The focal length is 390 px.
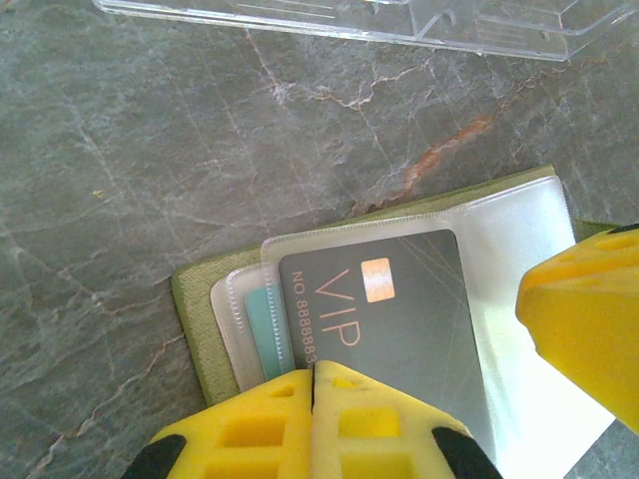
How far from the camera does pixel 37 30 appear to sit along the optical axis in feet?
0.274

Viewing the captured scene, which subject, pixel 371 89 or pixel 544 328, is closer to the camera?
pixel 544 328

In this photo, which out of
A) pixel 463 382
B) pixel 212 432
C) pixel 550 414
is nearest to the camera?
pixel 212 432

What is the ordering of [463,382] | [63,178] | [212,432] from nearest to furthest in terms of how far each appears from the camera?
[212,432], [63,178], [463,382]

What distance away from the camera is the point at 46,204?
81 mm

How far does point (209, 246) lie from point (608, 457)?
191mm

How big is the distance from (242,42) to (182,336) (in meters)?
0.079

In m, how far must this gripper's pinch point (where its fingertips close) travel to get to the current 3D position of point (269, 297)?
0.024

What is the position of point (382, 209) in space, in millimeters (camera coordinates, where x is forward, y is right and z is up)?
(123, 21, 10)

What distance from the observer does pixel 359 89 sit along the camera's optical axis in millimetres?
124

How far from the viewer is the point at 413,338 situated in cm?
11.2

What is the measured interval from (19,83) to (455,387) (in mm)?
134

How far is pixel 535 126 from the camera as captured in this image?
0.168 metres

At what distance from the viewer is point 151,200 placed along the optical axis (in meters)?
0.091

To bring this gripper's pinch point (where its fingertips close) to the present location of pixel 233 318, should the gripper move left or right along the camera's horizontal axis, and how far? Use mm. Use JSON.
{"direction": "left", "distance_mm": 21}

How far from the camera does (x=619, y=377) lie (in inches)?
3.16

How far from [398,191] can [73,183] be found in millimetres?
91

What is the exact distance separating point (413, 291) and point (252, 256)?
4.9 cm

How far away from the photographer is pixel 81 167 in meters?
0.085

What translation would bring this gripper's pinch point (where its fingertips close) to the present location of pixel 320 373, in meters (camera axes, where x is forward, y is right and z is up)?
(-0.010, 0.000, 0.006)

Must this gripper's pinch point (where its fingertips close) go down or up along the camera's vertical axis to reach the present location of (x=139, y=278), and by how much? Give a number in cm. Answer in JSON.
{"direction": "up", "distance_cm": 2.6}

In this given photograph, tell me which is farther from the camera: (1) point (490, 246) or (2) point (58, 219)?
(1) point (490, 246)

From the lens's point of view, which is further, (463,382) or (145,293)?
(463,382)

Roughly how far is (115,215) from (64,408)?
0.041 m

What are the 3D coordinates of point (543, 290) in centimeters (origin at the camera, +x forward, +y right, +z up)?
(9.5, 5.6, -1.2)

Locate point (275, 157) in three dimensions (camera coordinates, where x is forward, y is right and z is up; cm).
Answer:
(10.8, -1.1, 2.3)

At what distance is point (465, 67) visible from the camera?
0.150m
